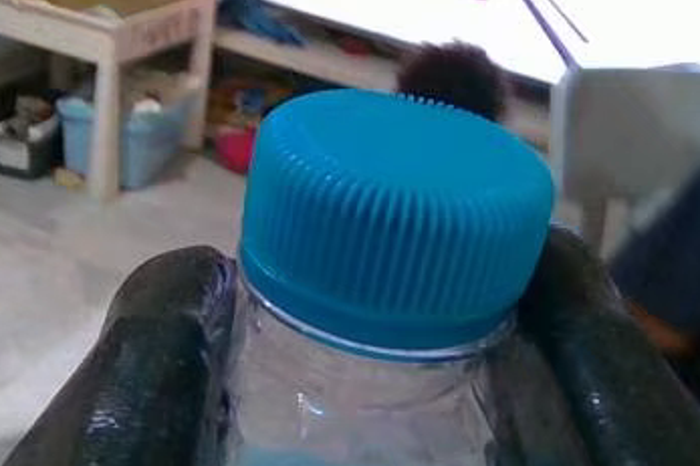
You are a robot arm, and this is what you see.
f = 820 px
[INFO] the blue cap depth value: 67mm
[INFO] the blue cap span across: 27mm
